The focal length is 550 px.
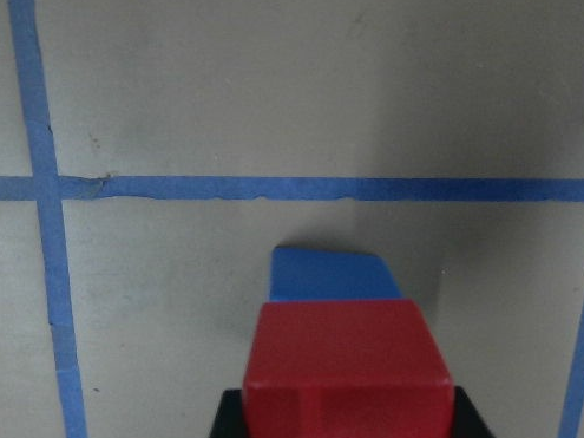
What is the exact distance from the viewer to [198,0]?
0.669 feet

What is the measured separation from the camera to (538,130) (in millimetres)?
222

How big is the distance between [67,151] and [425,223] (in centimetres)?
15.0

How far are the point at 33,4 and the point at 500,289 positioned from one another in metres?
0.224

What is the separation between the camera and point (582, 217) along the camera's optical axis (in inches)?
9.21

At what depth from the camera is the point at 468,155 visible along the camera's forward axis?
0.224 meters

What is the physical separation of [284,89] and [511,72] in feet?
0.297

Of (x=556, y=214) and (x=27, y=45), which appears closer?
(x=27, y=45)

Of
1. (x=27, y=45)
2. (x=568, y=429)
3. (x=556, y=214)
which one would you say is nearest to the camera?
(x=27, y=45)

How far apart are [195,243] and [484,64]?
139 millimetres

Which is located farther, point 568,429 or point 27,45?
point 568,429

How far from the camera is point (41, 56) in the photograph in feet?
0.684

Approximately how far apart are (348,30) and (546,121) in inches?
3.53

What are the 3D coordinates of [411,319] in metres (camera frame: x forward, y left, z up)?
(0.154, -0.034, -0.028)

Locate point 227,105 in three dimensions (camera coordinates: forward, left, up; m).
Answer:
(0.216, 0.026, 0.045)

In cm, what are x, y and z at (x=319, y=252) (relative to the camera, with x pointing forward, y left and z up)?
(23.3, -1.2, -1.4)

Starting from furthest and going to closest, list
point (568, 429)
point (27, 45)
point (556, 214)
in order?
1. point (568, 429)
2. point (556, 214)
3. point (27, 45)

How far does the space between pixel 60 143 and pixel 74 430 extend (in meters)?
0.137

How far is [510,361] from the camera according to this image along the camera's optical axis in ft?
0.837

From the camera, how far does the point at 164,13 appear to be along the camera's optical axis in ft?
0.673

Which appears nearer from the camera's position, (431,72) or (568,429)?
(431,72)

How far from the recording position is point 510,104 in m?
0.218

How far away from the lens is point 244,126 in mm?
219
